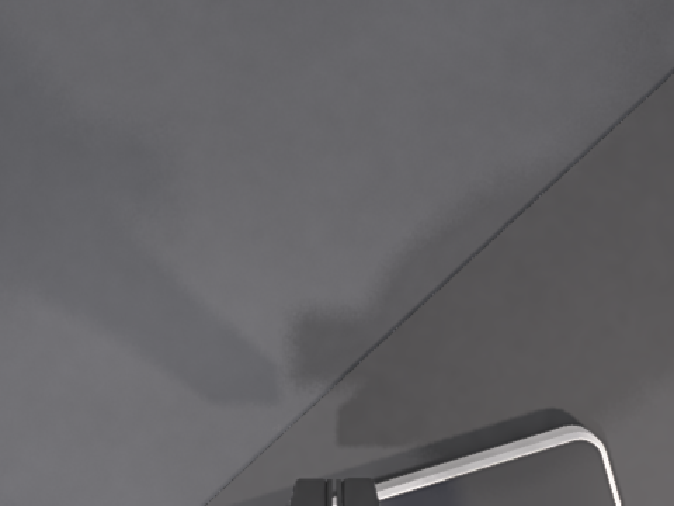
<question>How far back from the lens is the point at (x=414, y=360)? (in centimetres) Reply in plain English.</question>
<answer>The camera sees the point at (x=414, y=360) at a depth of 18.5 cm.</answer>
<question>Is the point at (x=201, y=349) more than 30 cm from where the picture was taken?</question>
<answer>No</answer>
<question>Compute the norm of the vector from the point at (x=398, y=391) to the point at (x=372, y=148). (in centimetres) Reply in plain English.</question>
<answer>The straight-line distance between the point at (x=398, y=391) and the point at (x=372, y=148) is 8.5 cm.</answer>
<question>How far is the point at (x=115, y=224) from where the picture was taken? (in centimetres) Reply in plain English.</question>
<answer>The z-distance from the camera to the point at (x=115, y=224) is 18.1 cm.</answer>
